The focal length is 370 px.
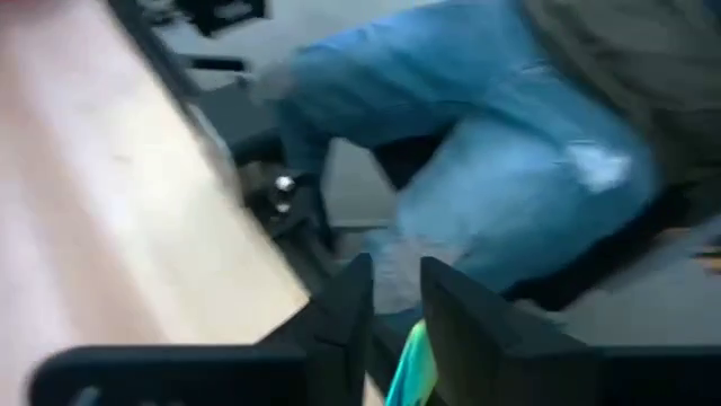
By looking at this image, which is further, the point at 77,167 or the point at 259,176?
the point at 77,167

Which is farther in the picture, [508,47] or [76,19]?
[508,47]

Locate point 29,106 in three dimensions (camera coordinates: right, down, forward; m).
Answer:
(-0.234, -0.069, 0.253)

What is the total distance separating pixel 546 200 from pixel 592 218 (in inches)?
2.90

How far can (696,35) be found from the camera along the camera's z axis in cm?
42.5

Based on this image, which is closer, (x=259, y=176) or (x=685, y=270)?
(x=259, y=176)

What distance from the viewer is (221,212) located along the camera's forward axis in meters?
0.219

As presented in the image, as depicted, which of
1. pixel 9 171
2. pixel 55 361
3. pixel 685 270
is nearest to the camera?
pixel 55 361

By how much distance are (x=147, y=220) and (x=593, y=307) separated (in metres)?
1.153

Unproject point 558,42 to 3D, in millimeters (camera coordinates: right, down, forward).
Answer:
(267, -224, 496)

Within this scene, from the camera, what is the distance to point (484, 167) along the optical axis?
0.449 metres

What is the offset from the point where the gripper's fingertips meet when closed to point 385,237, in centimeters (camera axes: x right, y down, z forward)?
(1.6, 1.8, 31.3)

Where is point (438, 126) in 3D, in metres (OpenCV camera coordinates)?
(0.119, -0.124, 0.575)

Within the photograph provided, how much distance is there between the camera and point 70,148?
237 millimetres

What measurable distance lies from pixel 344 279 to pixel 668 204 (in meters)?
0.692

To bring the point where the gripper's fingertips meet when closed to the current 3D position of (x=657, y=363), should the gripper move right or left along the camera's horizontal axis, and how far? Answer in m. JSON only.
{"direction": "right", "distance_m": 0.018}

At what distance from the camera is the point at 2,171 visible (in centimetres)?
22.3

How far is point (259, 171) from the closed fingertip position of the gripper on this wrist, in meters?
0.102

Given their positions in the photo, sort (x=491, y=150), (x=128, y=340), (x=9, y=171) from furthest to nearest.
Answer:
1. (x=491, y=150)
2. (x=9, y=171)
3. (x=128, y=340)

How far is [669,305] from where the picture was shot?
1042 mm

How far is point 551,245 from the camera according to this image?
0.433m

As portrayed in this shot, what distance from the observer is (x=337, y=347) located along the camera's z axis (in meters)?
0.056

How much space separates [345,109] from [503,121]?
0.238m

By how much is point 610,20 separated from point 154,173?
1.794ft

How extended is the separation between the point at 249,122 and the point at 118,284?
11.3 centimetres

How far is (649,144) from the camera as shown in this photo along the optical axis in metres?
0.489

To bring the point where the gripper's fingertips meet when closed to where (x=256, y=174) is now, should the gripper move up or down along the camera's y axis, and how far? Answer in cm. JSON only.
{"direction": "up", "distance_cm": 3.5}
